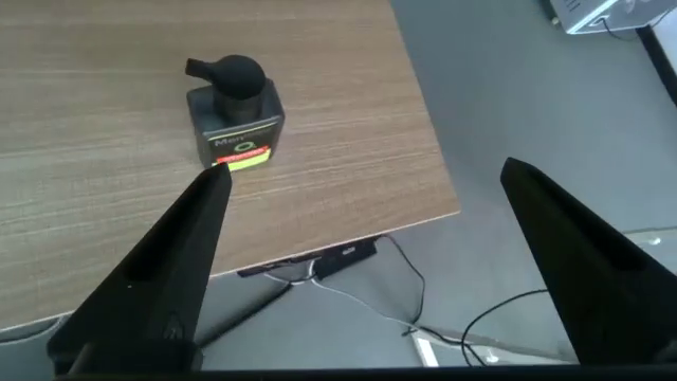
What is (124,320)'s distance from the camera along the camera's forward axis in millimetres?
65

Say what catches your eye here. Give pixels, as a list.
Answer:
- dark pump bottle [235,116]

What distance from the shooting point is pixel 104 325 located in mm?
64
